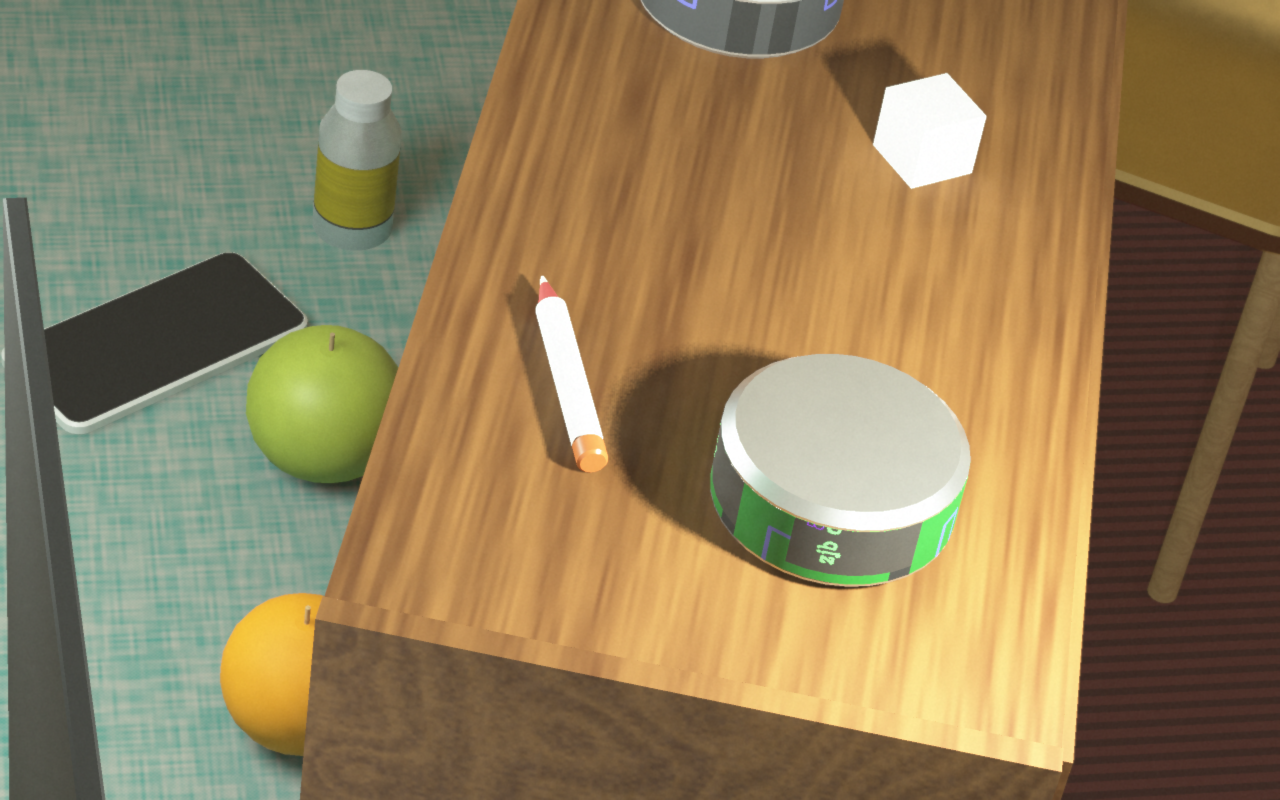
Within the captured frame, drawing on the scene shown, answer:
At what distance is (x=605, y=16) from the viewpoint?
4.191 feet

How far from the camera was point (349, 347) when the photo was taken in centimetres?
158.8

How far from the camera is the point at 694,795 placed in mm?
1045

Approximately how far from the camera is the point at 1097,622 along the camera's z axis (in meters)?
2.959

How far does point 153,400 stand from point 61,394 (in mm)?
47

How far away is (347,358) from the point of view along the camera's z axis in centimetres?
158.2

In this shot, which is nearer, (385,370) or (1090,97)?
(1090,97)

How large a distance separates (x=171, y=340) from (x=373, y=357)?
0.141 m

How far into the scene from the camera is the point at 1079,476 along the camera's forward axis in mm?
1114

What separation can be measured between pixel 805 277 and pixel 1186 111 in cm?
167.8

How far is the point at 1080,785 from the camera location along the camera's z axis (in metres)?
2.807

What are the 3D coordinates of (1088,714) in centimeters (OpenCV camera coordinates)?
(40.7, 28.5, 287.1)

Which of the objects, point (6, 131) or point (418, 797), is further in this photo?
point (6, 131)

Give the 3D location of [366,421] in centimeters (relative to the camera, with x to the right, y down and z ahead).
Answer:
(-13.6, 1.1, 157.8)

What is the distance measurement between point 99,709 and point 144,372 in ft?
0.743

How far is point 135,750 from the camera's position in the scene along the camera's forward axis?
58.16 inches

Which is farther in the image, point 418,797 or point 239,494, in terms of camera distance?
point 239,494
